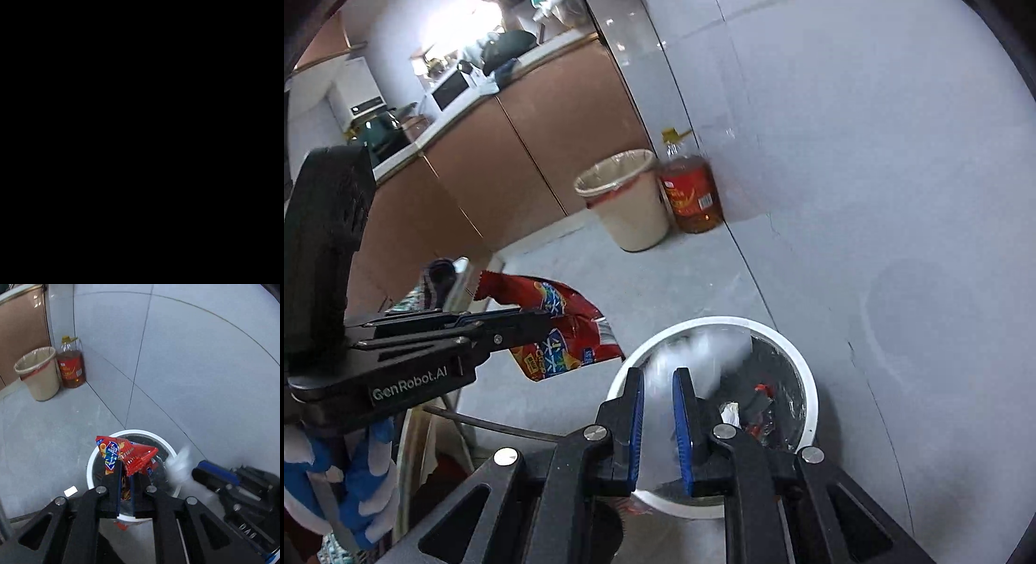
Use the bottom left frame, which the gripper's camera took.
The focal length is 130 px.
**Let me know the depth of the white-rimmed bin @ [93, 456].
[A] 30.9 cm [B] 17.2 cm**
[A]

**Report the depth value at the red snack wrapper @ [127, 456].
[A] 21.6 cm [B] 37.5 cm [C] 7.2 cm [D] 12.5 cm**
[D]

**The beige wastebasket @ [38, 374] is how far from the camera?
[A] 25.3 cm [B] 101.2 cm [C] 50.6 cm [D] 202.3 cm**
[C]

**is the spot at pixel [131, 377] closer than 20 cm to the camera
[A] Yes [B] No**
[B]

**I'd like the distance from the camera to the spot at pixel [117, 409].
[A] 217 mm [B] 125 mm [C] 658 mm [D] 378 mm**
[C]

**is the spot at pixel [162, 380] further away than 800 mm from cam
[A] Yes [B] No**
[B]

